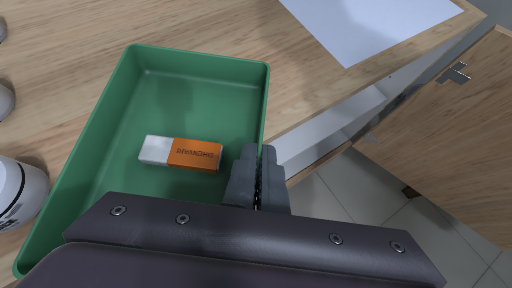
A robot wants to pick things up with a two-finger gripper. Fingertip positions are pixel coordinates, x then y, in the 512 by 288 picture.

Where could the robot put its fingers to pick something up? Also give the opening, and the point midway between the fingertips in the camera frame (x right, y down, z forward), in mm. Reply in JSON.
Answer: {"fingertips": [[177, 183], [191, 131]], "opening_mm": 46, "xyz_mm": [-58, 10, 171]}

